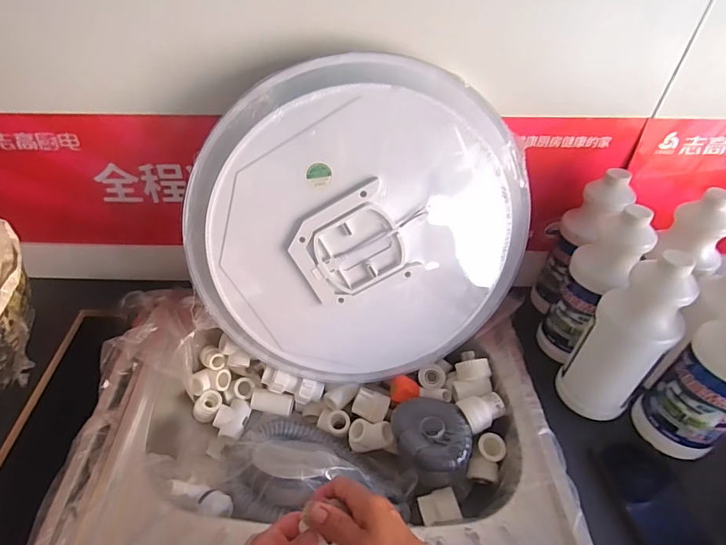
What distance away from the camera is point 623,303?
1.773 ft

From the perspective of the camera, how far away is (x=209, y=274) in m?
0.58

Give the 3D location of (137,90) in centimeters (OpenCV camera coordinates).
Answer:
(-38.0, -30.7, 72.4)

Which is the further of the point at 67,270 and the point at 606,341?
the point at 67,270

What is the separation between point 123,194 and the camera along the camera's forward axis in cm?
65.3

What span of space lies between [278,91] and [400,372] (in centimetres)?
42.9

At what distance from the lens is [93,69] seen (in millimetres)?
672

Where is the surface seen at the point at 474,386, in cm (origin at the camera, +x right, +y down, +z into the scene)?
(15.3, 15.9, 64.9)

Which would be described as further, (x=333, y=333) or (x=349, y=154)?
(x=333, y=333)

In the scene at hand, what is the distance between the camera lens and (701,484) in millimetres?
587

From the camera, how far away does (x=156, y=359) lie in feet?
2.03

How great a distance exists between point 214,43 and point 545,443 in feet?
2.53

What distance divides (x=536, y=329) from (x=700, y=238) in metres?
0.23

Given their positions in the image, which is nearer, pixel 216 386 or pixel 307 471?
pixel 307 471

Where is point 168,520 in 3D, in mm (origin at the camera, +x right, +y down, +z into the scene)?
(-212, 269, 471)

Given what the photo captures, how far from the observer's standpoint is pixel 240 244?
564mm

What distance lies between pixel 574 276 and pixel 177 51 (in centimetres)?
69.9

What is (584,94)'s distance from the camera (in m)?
0.64

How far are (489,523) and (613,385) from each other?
0.22 metres

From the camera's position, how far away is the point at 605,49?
23.79 inches

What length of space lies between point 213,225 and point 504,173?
0.37m
